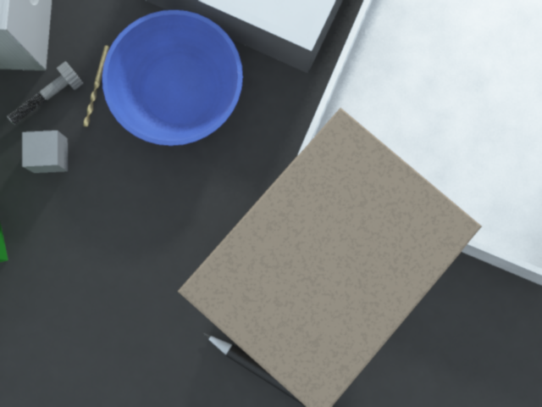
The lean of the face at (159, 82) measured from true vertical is 90 deg.
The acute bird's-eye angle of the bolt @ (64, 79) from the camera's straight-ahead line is 51 deg.
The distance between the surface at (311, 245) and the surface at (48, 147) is 28 centimetres.
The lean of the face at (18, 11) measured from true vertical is 0 deg.
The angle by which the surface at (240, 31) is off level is 90 deg.
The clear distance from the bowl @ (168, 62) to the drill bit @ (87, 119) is 2 centimetres.
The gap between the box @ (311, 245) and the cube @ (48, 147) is 14 centimetres.
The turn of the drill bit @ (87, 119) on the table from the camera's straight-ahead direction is 13 deg.
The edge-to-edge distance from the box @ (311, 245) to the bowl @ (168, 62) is 7 centimetres.
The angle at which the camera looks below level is 82 deg.
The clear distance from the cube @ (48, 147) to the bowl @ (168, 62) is 4 centimetres.
